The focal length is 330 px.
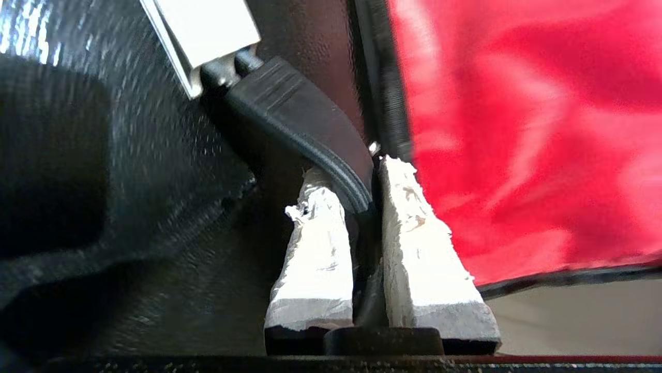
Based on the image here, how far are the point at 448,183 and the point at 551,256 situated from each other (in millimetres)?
105

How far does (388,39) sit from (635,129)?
0.16 m

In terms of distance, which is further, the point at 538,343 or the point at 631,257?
the point at 538,343

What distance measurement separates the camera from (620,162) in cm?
21.5

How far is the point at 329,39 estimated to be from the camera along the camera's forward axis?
0.677ft

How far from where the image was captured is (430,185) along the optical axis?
0.896 ft

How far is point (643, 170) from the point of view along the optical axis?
0.21 m

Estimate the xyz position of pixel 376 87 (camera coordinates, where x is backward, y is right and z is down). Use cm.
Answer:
(-23.4, 3.1, -7.1)

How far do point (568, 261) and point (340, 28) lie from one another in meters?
0.25

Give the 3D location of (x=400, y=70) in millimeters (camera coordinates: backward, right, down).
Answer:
(-232, 48, -82)

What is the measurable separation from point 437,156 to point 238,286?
7.01 inches

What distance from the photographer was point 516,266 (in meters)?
0.28

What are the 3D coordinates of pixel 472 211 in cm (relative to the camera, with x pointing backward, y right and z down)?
(-27.5, 11.7, 1.9)

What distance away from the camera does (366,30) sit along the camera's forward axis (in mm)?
222

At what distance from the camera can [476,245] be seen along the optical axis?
0.29 m

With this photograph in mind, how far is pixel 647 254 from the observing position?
9.59 inches

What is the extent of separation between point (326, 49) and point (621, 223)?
0.24 m

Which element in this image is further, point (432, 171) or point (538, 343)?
point (538, 343)

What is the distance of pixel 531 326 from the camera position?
370 mm
